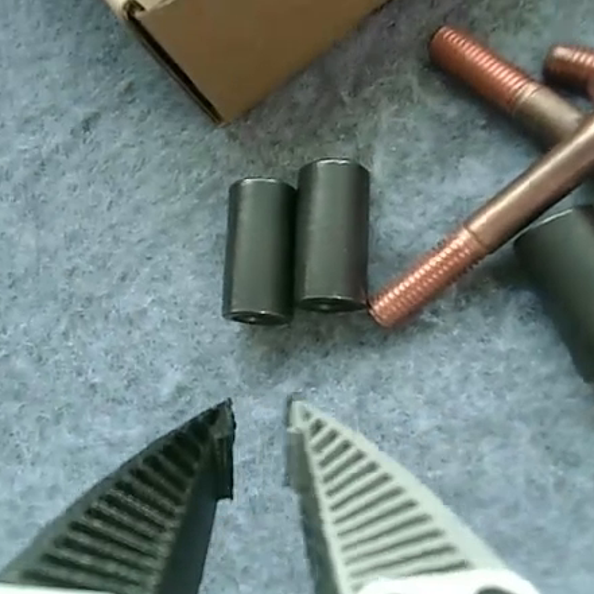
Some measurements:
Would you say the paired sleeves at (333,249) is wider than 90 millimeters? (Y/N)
N.
